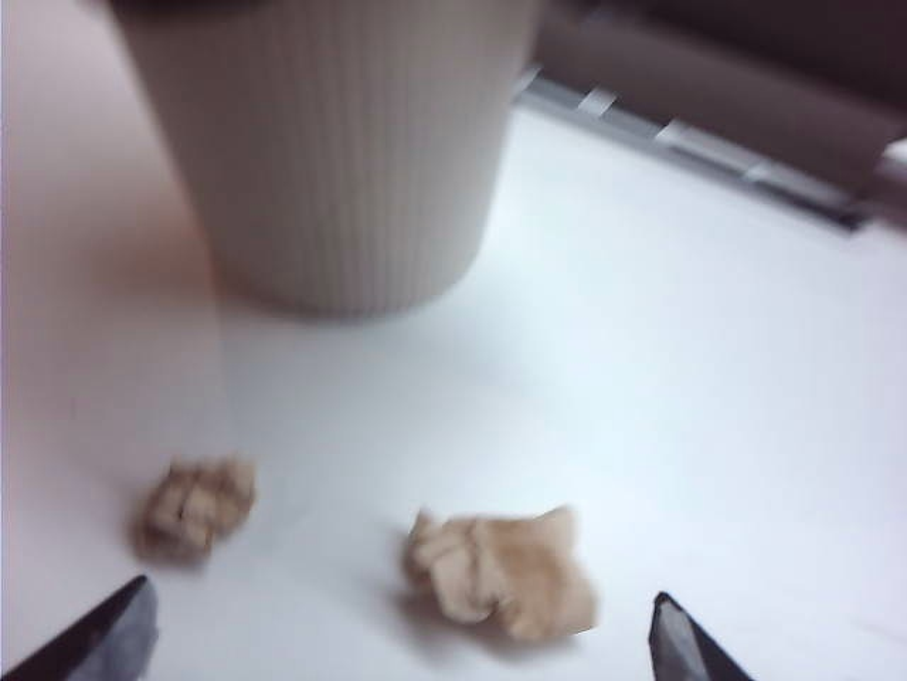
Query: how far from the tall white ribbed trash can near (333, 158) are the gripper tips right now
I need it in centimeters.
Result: 22.7 centimeters
